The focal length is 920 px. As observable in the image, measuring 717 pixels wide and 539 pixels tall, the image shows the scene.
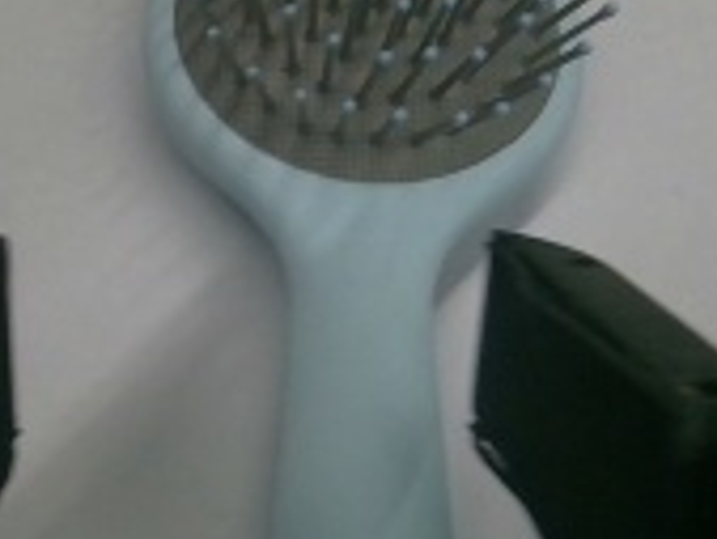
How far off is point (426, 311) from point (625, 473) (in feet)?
0.203

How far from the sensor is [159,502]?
133mm

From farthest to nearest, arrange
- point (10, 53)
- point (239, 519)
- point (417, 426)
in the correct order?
point (10, 53) → point (239, 519) → point (417, 426)

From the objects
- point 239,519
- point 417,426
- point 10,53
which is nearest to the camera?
point 417,426

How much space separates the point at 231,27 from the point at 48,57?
4.5 cm

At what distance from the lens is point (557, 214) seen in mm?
165

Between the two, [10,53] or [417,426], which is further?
[10,53]

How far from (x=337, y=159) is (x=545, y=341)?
0.052 metres

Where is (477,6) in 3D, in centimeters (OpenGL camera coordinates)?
(1.6, 3.7, -13.5)

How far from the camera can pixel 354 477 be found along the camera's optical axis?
108 millimetres

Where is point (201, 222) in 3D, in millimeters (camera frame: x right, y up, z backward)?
(-26, 8, -151)

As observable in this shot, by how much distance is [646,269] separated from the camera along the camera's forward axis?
16.4 centimetres

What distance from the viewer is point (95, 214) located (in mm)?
148

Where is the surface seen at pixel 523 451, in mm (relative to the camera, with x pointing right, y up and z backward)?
(16, -18, -97)

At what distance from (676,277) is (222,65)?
8.3cm

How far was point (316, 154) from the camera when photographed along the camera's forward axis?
0.438ft

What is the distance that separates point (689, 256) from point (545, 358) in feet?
0.272

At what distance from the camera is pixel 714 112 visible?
17.8 cm

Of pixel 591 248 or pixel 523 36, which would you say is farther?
pixel 591 248

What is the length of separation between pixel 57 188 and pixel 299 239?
4.3 centimetres

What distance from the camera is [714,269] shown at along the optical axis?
0.166m

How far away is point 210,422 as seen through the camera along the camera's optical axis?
13.9 cm

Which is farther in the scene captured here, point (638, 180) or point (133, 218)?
point (638, 180)
